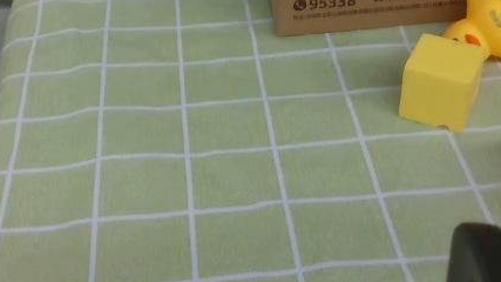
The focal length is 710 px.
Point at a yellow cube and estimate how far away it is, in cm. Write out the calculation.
Location: (444, 67)
Edge pixels: (430, 125), (451, 40)
Apparent span = √((451 − 430)² + (125 − 40)²) = 88 px
True span ≈ 4.7 cm
Depth = focal length × true span ÷ apparent span = 710 × 4.7 ÷ 88 = 37.9 cm
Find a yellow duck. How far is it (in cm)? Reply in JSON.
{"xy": [491, 26], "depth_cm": 40.5}
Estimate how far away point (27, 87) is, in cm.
43.1
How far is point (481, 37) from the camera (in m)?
0.410
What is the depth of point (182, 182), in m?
0.369
